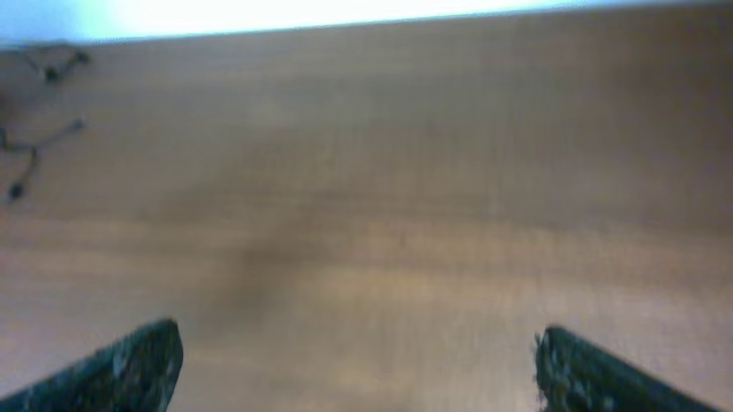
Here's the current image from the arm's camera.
From the camera's viewpoint, the farther of pixel (115, 275) and pixel (466, 378) is pixel (115, 275).
From the camera's viewpoint, the farther of pixel (474, 278) and pixel (302, 39) is pixel (302, 39).
From the camera's viewpoint, the farther of pixel (651, 333) and pixel (578, 42) is pixel (578, 42).
The z-distance from the camera to pixel (288, 136) is 544mm.
